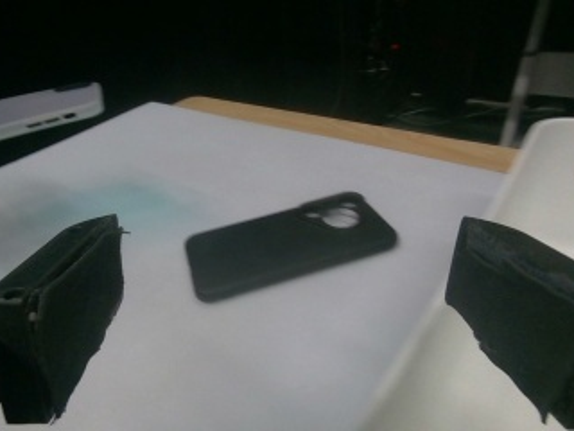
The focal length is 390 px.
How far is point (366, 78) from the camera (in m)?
1.67
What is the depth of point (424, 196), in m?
0.35
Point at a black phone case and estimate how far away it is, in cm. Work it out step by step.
Pixel: (287, 245)
Edges: (191, 272), (382, 217)
Apparent size = √((382 - 191)² + (272 - 217)²) = 199 px
Physical size ≈ 16.1 cm
Distance from the camera = focal length × physical size / apparent size = 390 × 16.1 / 199 = 31.6 cm
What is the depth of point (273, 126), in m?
0.58
